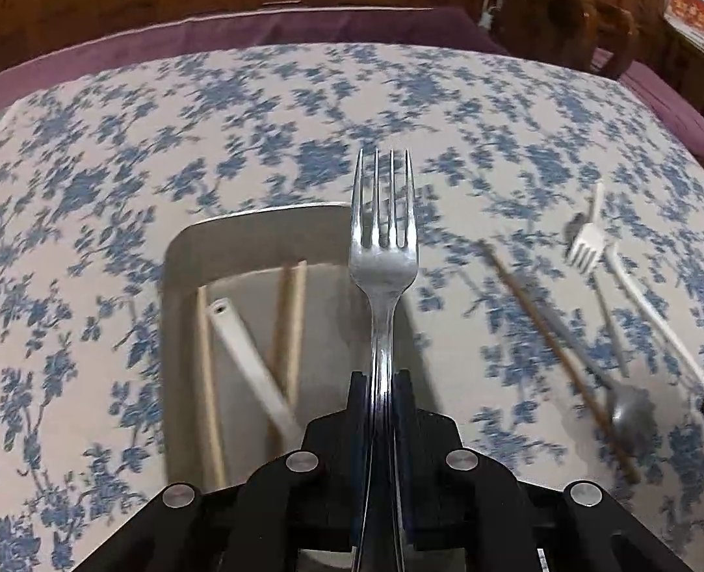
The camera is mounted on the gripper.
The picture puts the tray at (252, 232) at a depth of 23.3 cm.
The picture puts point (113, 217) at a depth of 28.6 cm.
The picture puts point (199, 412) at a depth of 20.5 cm.
